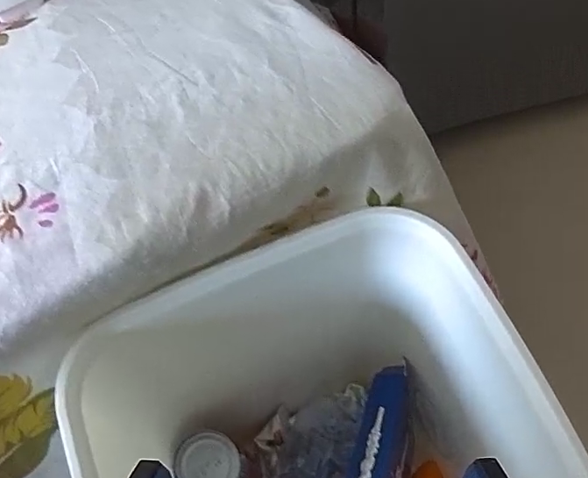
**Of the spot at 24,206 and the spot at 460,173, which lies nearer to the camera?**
the spot at 24,206

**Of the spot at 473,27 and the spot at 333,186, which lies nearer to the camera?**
the spot at 333,186

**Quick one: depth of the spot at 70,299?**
about 22.7 centimetres

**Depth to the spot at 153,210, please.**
about 24.2 centimetres

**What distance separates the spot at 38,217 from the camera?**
about 25.0 centimetres

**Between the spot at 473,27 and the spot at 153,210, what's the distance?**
about 40.7 centimetres

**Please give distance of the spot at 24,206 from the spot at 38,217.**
about 1.4 centimetres

